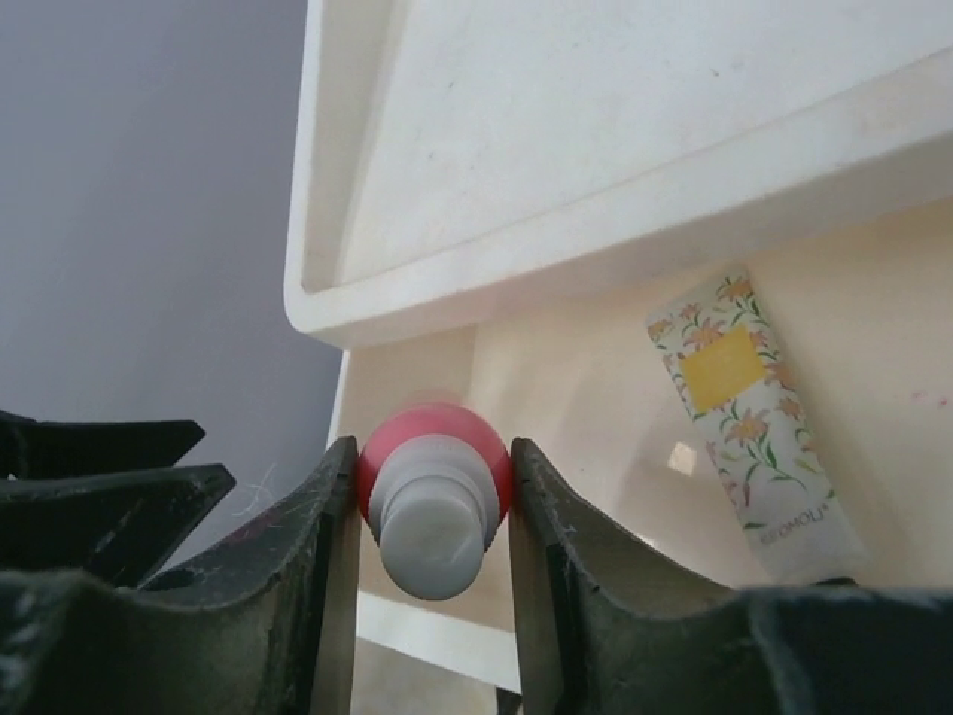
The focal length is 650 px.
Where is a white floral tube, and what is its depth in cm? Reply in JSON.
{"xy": [711, 331], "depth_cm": 20.9}
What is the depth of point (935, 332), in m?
0.170
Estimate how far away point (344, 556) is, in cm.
10.4
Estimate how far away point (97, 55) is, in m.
0.480
